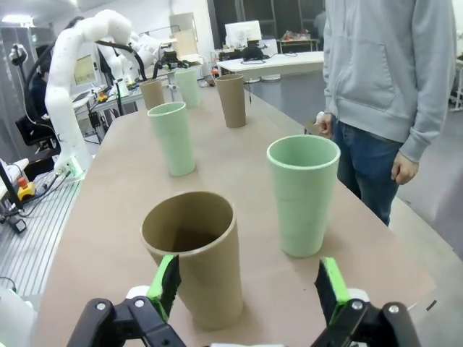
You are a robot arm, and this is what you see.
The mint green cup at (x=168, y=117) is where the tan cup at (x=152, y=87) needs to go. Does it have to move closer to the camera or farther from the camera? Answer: closer
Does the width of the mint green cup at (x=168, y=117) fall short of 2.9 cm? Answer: nope
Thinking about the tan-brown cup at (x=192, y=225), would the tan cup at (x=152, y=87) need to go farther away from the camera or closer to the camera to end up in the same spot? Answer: closer
